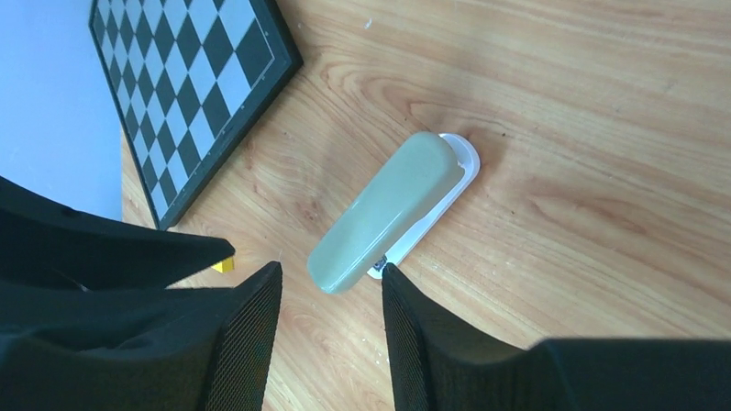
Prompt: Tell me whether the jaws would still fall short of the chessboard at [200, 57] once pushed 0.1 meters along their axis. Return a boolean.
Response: true

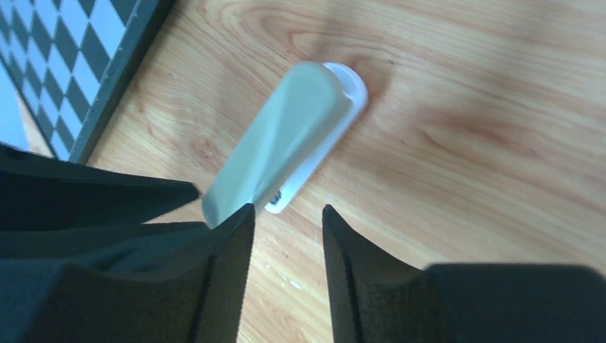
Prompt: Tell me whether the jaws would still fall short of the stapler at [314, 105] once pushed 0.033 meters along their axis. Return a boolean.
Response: false

